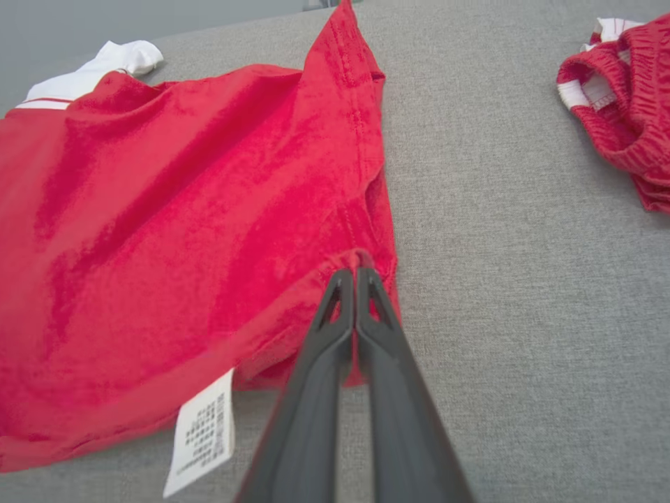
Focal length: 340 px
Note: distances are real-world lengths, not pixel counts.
Next, the distance between the point at x=114, y=25 and the point at x=597, y=274. Answer in a sentence. Answer: The straight-line distance between the point at x=114, y=25 and the point at x=597, y=274 is 0.791 m.
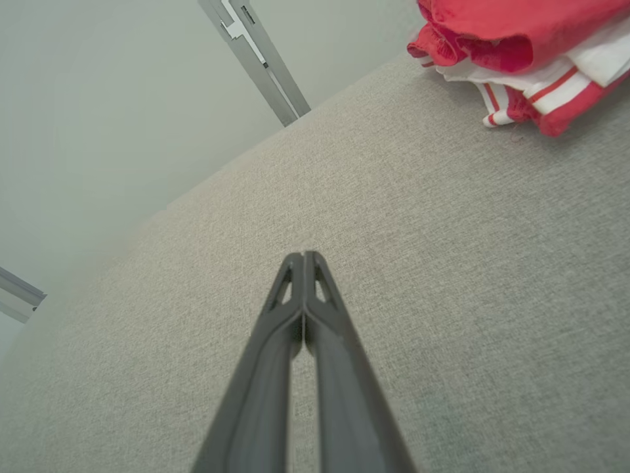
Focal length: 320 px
Next, the distance between the point at x=601, y=293 and the point at x=387, y=333. Answer in a sentence. Answer: The straight-line distance between the point at x=601, y=293 and the point at x=387, y=333 is 0.094 m.
